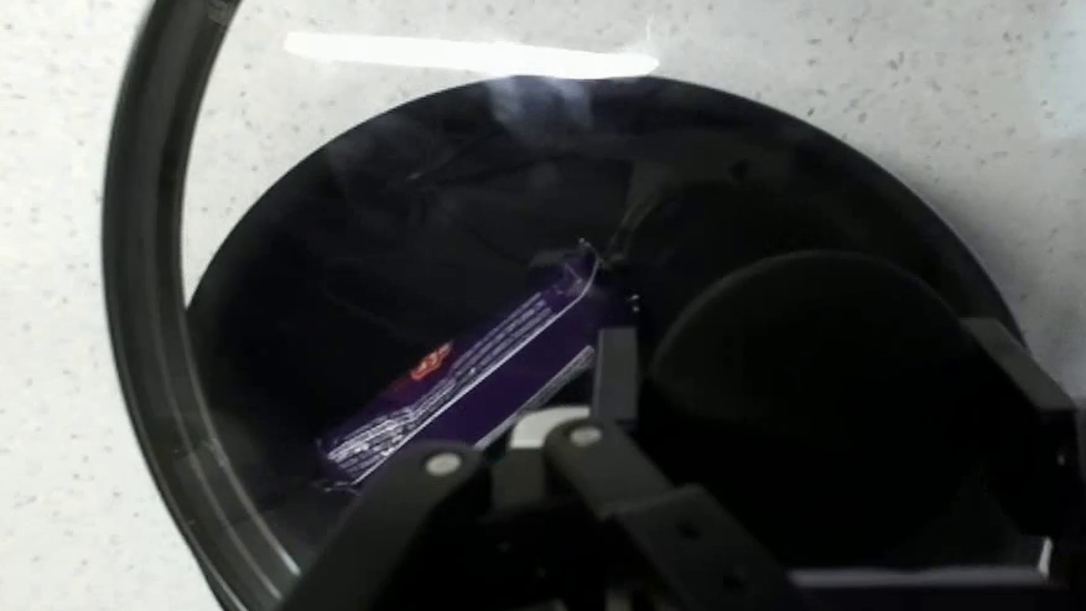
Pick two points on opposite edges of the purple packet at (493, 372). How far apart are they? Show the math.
Physical size ~ 11.8 cm
Edges: (344, 485), (609, 285)
Apparent size = sqrt((609 - 344)**2 + (485 - 285)**2) = 332 px
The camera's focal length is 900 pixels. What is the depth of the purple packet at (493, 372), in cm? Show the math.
Depth = focal length * physical size / apparent size = 900 * 11.8 / 332 = 32.0 cm
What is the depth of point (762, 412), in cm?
14.8
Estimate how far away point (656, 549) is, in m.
0.090
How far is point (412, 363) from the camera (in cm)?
31.9
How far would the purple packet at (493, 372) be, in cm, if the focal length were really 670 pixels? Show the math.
Depth = focal length * physical size / apparent size = 670 * 11.8 / 332 = 23.8 cm
